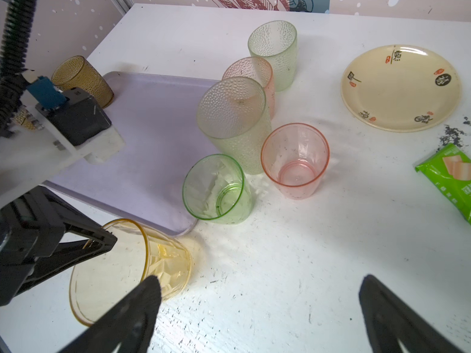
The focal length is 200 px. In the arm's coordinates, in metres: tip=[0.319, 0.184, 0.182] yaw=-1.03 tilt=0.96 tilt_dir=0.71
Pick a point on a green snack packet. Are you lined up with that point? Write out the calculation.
Green snack packet: at (463, 182)
Spot straight below the gripper: (292, 280)
Offset right in the image: about 0.199 m
Offset up in the image: about 0.088 m
Image right, in the arm's axes = (cos(yaw), sin(yaw)) = (cos(-1.03), sin(-1.03)) = (0.515, -0.857)
Image up, in the arm's axes = (-sin(yaw), cos(yaw)) = (0.857, 0.515)
Move = offset right * image right + offset up * image up = 0.199 * (0.515, -0.857) + 0.088 * (0.857, 0.515) = (0.178, -0.125) m
New position = tip + move = (0.319, 0.184) + (0.178, -0.125) = (0.497, 0.059) m
Distance to move = sqrt(0.178^2 + (-0.125)^2) = 0.218 m
Lined up (within 0.02 m)? 0.218 >= 0.02, so no
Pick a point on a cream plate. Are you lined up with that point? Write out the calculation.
Cream plate: at (401, 83)
Spot straight below the gripper: (292, 280)
Offset right in the image: about 0.185 m
Offset up in the image: about 0.247 m
Image right, in the arm's axes = (cos(yaw), sin(yaw)) = (cos(-1.03), sin(-1.03)) = (0.515, -0.857)
Image up, in the arm's axes = (-sin(yaw), cos(yaw)) = (0.857, 0.515)
Move = offset right * image right + offset up * image up = 0.185 * (0.515, -0.857) + 0.247 * (0.857, 0.515) = (0.307, -0.031) m
New position = tip + move = (0.319, 0.184) + (0.307, -0.031) = (0.626, 0.153) m
Distance to move = sqrt(0.307^2 + (-0.031)^2) = 0.309 m
Lined up (within 0.02 m)? 0.309 >= 0.02, so no
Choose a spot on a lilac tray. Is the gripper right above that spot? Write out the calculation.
Lilac tray: at (132, 186)
Spot straight below the gripper: (292, 280)
Offset right in the image: about -0.260 m
Offset up in the image: about 0.136 m
Image right, in the arm's axes = (cos(yaw), sin(yaw)) = (cos(-1.03), sin(-1.03)) = (0.515, -0.857)
Image up, in the arm's axes = (-sin(yaw), cos(yaw)) = (0.857, 0.515)
Move = offset right * image right + offset up * image up = -0.260 * (0.515, -0.857) + 0.136 * (0.857, 0.515) = (-0.017, 0.293) m
New position = tip + move = (0.319, 0.184) + (-0.017, 0.293) = (0.302, 0.477) m
Distance to move = sqrt((-0.017)^2 + 0.293^2) = 0.293 m
Lined up (within 0.02 m)? 0.293 >= 0.02, so no
